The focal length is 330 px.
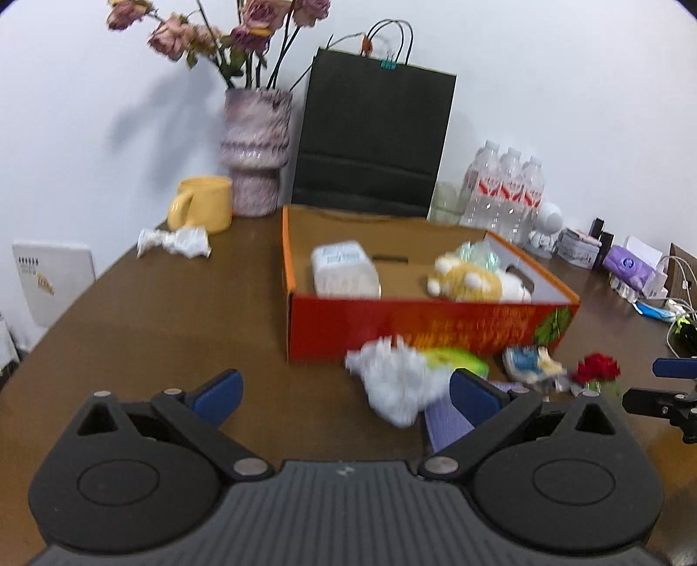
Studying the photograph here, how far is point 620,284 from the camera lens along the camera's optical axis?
0.590m

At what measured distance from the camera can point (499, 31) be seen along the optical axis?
49.4 centimetres

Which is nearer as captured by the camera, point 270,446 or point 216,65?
point 270,446

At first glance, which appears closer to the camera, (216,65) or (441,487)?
(441,487)

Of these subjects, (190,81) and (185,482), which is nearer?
(185,482)

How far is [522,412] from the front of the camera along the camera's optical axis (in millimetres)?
77

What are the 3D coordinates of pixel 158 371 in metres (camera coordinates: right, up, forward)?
(-0.158, -0.067, 0.235)

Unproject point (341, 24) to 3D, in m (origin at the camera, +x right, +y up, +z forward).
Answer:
(-0.011, 0.541, 0.496)

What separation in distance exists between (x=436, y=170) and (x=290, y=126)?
299 mm

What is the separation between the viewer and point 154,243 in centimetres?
40.8

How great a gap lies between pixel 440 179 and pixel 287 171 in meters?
0.337

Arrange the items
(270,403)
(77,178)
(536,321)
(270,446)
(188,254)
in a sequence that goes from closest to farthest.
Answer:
(270,446), (270,403), (536,321), (188,254), (77,178)

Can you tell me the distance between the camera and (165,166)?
0.622 meters

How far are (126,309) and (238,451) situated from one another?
313mm

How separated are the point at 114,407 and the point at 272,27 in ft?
1.691

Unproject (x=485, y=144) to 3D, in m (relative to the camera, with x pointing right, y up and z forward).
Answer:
(0.303, 0.324, 0.617)

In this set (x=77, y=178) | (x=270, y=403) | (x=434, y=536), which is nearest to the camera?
(x=434, y=536)

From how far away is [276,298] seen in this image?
1.185 feet

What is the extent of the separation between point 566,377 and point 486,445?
0.992 ft

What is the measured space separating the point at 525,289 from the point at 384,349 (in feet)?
0.862

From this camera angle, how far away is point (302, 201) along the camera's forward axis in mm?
569

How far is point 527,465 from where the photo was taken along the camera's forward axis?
0.054 meters

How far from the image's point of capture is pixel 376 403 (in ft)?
0.746
